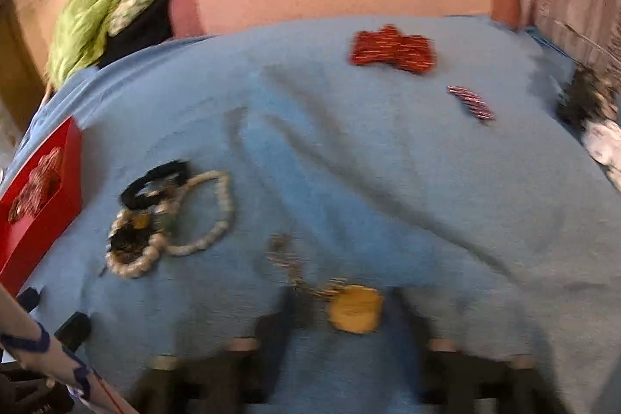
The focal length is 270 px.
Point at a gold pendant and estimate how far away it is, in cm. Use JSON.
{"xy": [356, 309], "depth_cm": 11.8}
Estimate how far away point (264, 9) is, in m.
0.387
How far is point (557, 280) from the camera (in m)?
0.115
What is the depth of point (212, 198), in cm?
16.1
